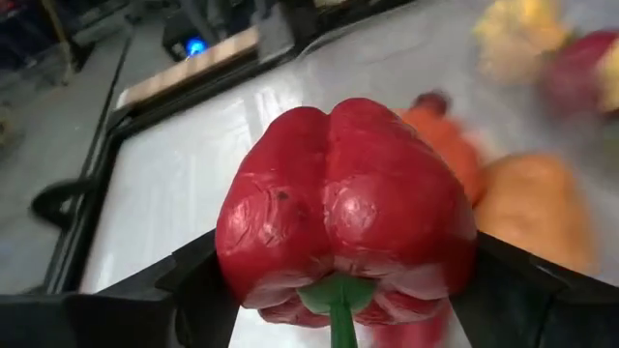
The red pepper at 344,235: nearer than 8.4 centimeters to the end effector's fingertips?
Yes
